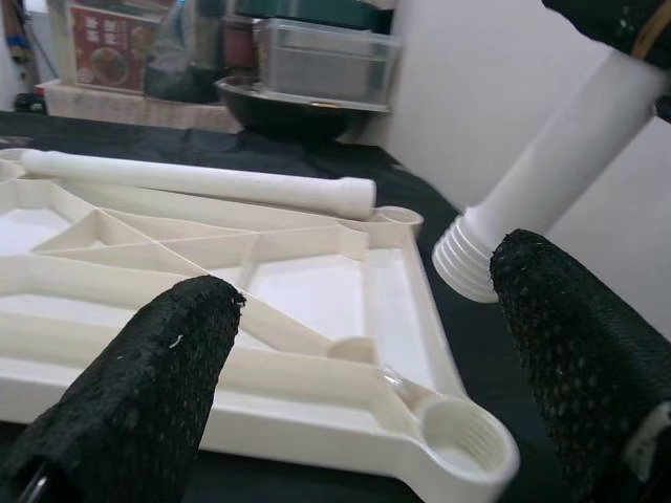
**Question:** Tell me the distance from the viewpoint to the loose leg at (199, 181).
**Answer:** I'd estimate 42 centimetres.

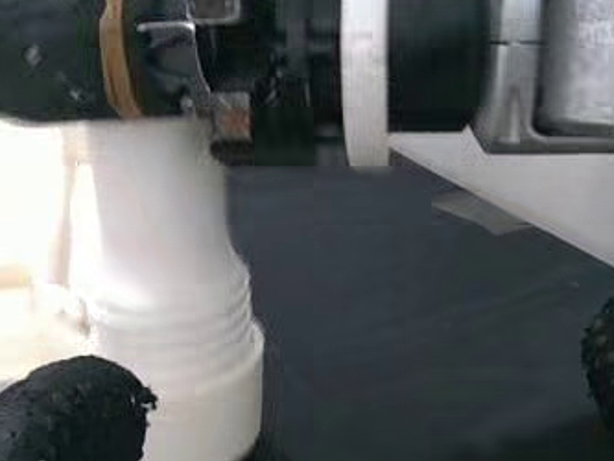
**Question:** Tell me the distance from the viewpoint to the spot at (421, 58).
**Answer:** I'd estimate 17 centimetres.

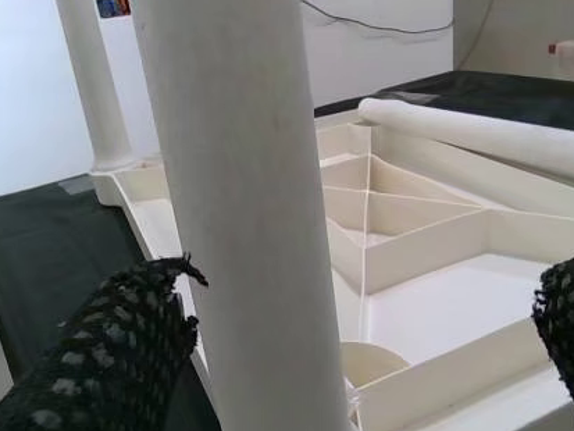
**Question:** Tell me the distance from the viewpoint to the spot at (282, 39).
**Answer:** I'd estimate 11 centimetres.

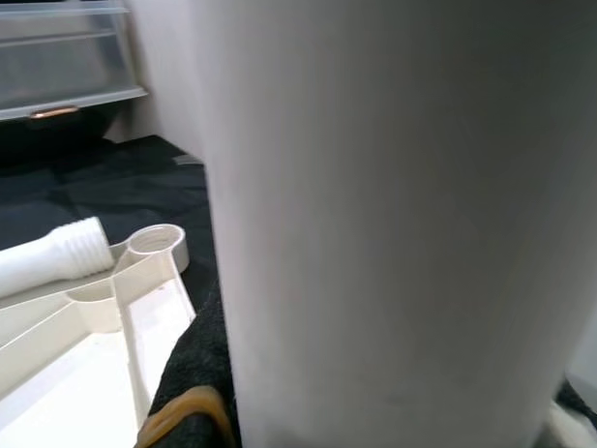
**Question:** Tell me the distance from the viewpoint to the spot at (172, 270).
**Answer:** I'd estimate 36 centimetres.

